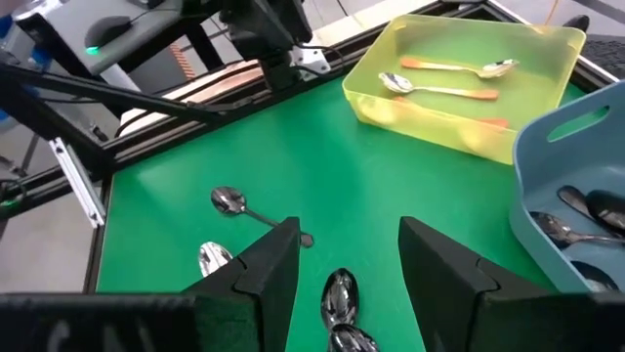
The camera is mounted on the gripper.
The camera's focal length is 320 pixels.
> How far left/right, up/down and in/out from the fingertips is the dark plain-metal spoon at (562, 236)? Answer in a sentence.
Expressed in the hand's own frame, the displacement to the dark plain-metal spoon at (562, 236) is 0.235 meters to the right, 0.108 meters down and 0.177 meters forward.
> From fingertips to the grey-blue bin at (578, 160), what's the distance? Answer in a sentence.
The gap from the gripper tips to the grey-blue bin at (578, 160) is around 0.354 meters.
> How far forward, along the gripper's axis, is the dark metal spoon at (339, 297) from the tips of the jaws? Answer in a sentence.
The approach depth from the fingertips to the dark metal spoon at (339, 297) is about 0.165 meters.
> In the gripper frame, how far must I translate up or down so I'm aligned with the dark metal spoon at (339, 297)? Answer in a sentence.
For the arm to point straight at the dark metal spoon at (339, 297), its up/down shift in the gripper's own frame is 0.172 meters down.
